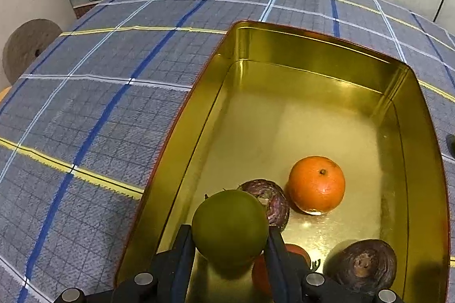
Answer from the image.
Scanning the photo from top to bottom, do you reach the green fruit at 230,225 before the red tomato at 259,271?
yes
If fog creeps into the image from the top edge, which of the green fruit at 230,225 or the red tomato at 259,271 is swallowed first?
the green fruit
